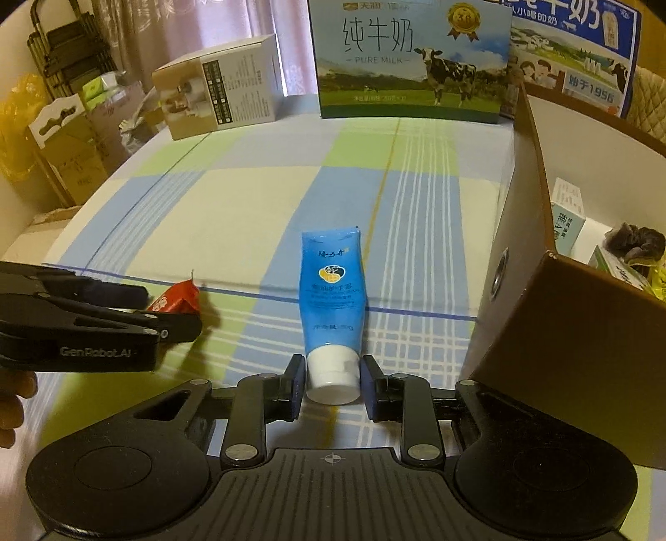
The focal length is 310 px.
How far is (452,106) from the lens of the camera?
376 millimetres

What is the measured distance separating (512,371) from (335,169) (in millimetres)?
274

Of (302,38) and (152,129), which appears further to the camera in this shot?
(302,38)

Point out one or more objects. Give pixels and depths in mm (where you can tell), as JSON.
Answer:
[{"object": "meadow", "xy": [388, 100], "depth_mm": 382}, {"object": "small pale green carton", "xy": [568, 221], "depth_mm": 145}, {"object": "yellow emblem", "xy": [331, 274], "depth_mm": 183}, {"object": "open brown cardboard box", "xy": [525, 233]}]

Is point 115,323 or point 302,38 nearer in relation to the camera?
point 115,323

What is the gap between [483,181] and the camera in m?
0.288

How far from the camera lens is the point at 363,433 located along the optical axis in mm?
153

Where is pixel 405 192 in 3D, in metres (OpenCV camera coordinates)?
(0.069, -0.092, 0.280)

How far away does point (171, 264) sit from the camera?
24.6 centimetres

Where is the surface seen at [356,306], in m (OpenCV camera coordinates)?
(0.012, 0.009, 0.163)

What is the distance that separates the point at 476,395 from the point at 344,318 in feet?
0.278

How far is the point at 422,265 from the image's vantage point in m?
0.223

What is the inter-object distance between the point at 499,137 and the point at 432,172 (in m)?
0.169

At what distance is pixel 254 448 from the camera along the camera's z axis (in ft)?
0.196

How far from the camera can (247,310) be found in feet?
0.689

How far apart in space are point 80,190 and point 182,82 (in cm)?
89.9

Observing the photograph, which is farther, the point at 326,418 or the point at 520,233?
the point at 326,418

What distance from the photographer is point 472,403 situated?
0.250 feet
